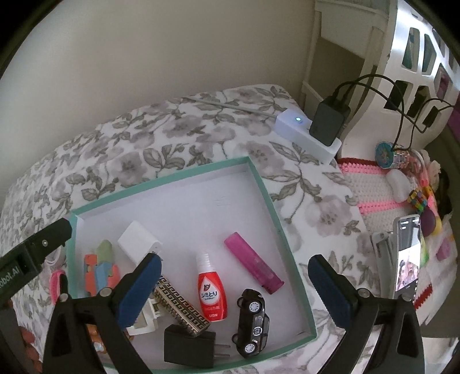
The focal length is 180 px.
Poking the red glue tube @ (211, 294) so it drifts away from the black plug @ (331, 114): left or right side, as the camera sees it? -> Right
To drag a cursor across this photo from the black toy car to the black plug, which way would you move the mouse, right or left? -> Right
If a scanner read this picture from top to bottom, which of the pink lighter or the black toy car would get scanned last? -> The black toy car
Cropping away the lower part of the picture bit by bit, which of the black toy car or the pink lighter is the last to remain? -> The pink lighter
